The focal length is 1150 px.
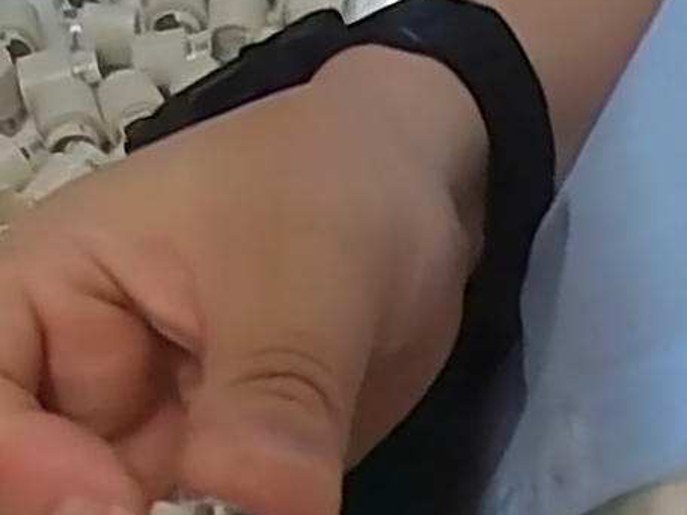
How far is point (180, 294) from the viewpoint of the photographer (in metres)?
0.177

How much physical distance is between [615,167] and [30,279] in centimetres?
10.6

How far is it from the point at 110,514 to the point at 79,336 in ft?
0.121

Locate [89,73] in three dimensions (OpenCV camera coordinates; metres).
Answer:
(-0.083, -0.060, 0.372)

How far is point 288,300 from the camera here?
6.40 inches

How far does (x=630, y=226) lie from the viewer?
0.204 meters

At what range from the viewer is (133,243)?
0.178 meters

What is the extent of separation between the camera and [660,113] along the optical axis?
0.668ft

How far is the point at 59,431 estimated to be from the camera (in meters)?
0.148

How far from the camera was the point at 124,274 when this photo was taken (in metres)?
0.176

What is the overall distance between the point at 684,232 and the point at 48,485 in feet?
0.362

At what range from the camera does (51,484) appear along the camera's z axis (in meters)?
0.145

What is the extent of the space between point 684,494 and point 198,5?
0.262 metres

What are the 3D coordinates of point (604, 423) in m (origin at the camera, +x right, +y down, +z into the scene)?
(0.044, 0.028, 0.200)

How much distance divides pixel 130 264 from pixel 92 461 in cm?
4.1

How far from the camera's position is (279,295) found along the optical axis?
6.42 inches

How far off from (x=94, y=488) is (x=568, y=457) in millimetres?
96

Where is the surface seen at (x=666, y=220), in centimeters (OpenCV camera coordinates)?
(5.4, -0.6, 19.6)
